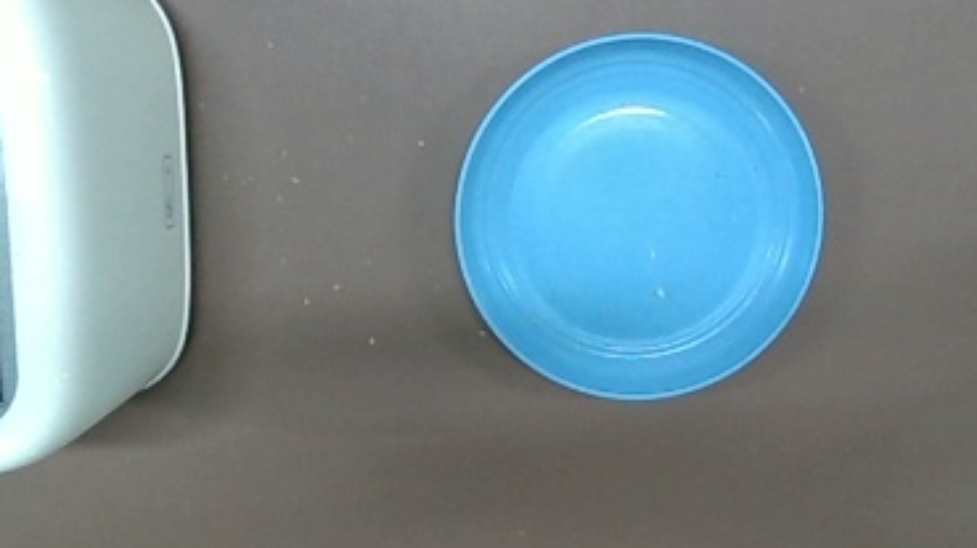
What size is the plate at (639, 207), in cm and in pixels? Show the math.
True span ≈ 19.8 cm
Edges: (456, 217), (822, 217)
Apparent span = 822 − 456 = 366 px
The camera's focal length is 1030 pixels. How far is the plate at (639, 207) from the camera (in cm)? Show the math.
Depth = focal length × true span / apparent span = 1030 × 19.8 / 366 = 55.7 cm
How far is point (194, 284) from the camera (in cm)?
57.6
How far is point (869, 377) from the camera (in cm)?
59.2
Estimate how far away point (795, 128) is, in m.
0.544
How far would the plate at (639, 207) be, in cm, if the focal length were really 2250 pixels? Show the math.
Depth = focal length × true span / apparent span = 2250 × 19.8 / 366 = 121.7 cm
